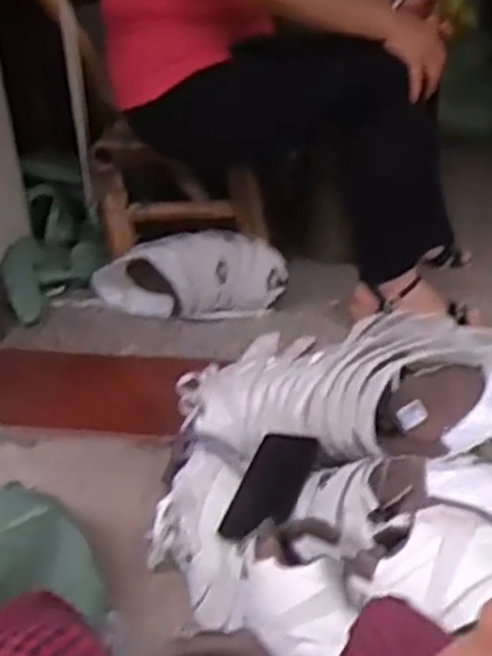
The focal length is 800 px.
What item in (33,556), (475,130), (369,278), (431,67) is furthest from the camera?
(475,130)

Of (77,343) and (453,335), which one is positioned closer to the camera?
(453,335)

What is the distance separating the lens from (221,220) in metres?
1.461

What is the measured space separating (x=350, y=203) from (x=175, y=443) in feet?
2.238

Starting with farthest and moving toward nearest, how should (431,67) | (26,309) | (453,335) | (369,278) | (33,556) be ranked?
(26,309) → (369,278) → (431,67) → (453,335) → (33,556)

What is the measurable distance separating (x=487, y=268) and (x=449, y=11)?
0.502 meters

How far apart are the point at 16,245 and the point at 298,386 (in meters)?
0.709

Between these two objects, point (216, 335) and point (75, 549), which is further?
point (216, 335)

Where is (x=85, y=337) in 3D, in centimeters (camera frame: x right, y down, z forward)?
(-27.3, 1.7, 137.4)

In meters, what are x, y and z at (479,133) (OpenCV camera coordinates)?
(0.618, -0.513, 2.125)

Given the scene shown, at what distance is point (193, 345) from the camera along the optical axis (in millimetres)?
1369

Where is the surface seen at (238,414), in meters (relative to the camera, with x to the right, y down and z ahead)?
(-0.009, 0.109, 1.007)

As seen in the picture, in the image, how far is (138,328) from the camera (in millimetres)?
1394

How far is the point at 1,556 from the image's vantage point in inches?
30.26

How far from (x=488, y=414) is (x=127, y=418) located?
0.613 m

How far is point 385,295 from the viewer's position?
4.282 feet

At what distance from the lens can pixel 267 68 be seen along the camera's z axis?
1.345 m

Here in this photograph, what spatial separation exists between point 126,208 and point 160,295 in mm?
170

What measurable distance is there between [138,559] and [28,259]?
2.295 feet

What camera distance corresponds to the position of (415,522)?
2.255ft

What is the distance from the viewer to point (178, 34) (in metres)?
1.248

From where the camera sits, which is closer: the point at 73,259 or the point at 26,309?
the point at 26,309

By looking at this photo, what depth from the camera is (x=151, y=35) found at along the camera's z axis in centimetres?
123.9
